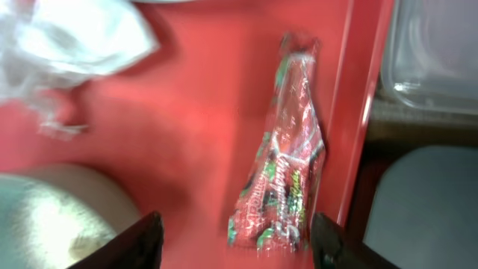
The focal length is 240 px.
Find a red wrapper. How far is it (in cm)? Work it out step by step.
Pixel: (267, 220)
Opposite edges: (264, 248), (309, 39)
Span in the image = √((309 - 264)² + (248 - 39)²) = 214 px
Actual span ≈ 13.3 cm
Distance = focal length · actual span / span in the image = 240 · 13.3 / 214 = 14.9 cm
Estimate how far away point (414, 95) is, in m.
0.139
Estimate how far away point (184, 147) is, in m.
0.153
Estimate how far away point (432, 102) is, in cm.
14.0
